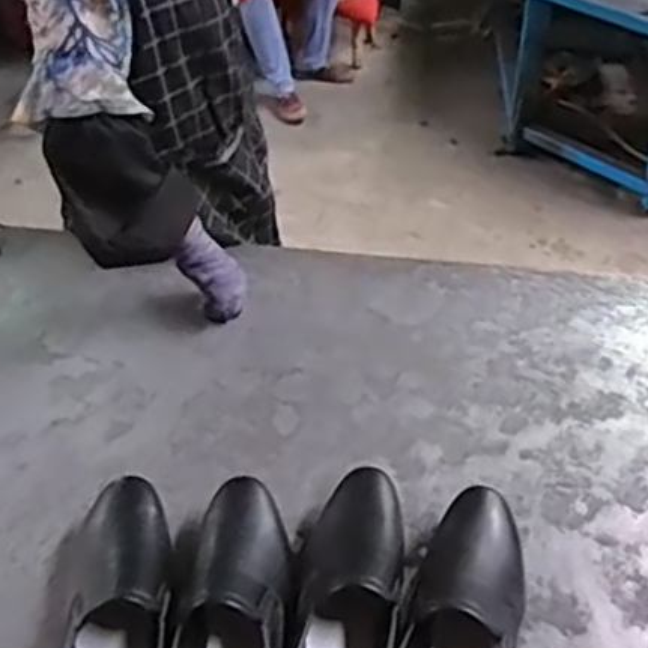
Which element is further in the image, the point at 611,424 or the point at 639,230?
the point at 639,230

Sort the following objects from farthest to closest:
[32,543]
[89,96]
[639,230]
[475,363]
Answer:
[639,230]
[475,363]
[89,96]
[32,543]

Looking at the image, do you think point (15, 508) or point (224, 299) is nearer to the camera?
point (15, 508)

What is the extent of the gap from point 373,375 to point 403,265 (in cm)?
24.4

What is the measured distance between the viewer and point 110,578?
0.783m

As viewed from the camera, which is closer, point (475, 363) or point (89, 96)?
point (89, 96)

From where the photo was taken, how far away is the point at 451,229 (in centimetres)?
264.5

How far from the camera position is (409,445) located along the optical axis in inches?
38.82

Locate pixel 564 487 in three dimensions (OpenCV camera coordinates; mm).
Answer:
(261, 178, 938)

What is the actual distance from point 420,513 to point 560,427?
21.3cm

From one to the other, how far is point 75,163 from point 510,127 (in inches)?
83.06

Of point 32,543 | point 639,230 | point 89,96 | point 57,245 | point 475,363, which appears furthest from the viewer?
point 639,230

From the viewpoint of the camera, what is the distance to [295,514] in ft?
2.975

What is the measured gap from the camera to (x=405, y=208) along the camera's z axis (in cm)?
274.5

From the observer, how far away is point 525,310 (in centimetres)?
117.4

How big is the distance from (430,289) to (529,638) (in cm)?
53.2

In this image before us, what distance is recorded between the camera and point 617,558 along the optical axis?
86.8 centimetres

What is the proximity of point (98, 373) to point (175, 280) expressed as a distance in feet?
0.632

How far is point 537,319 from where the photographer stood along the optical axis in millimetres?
1158

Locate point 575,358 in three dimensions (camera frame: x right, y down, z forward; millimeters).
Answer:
(318, 44, 1096)

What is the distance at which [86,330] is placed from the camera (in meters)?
1.144

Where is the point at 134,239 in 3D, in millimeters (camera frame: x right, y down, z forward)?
(-223, -99, 1045)

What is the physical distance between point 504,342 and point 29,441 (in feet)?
1.926
